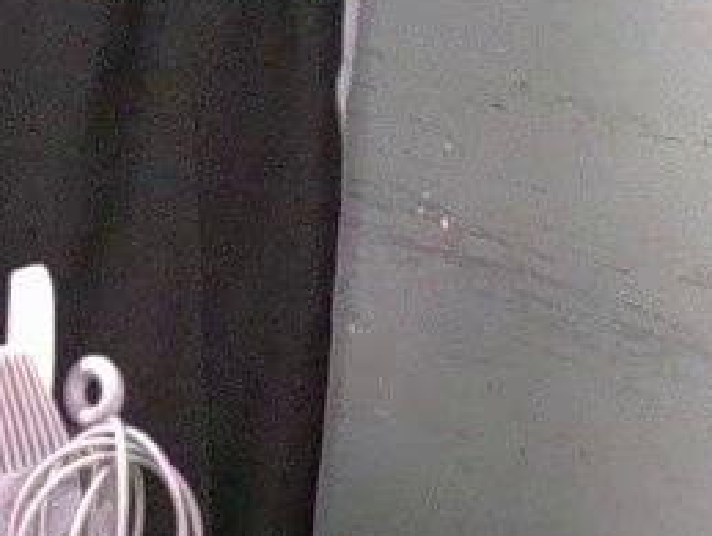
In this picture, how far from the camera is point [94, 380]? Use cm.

30.0 centimeters

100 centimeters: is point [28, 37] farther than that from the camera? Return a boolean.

false

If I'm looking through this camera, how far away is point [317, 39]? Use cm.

90.1 centimeters

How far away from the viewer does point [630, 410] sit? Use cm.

77.5 centimeters

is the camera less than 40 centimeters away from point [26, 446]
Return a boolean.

true

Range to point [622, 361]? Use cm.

77.8 centimeters

